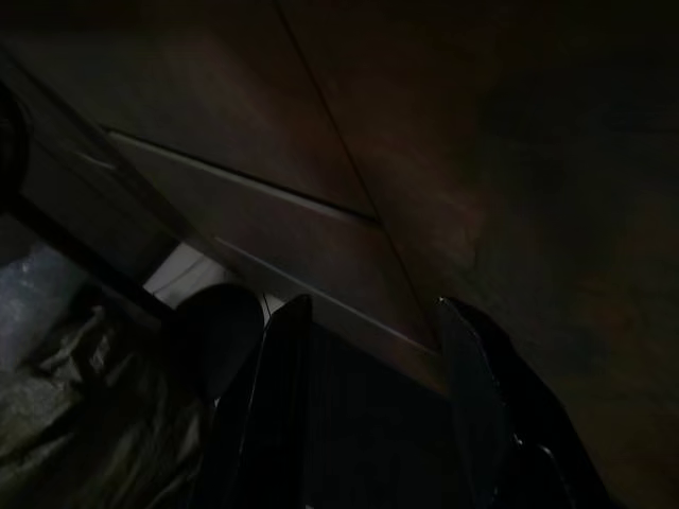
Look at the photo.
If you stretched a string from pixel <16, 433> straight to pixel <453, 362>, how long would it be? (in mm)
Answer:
Straight line: 849 millimeters.
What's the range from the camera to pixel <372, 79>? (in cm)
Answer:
Somewhere near 17.2 centimeters.
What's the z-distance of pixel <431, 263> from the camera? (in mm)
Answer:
Pixel <431, 263> sits about 287 millimeters away.
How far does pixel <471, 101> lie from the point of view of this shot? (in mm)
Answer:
Roughly 150 millimeters.
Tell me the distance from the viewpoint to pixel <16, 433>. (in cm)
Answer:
Maybe 68.7 centimeters.
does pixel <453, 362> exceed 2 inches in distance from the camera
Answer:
Yep
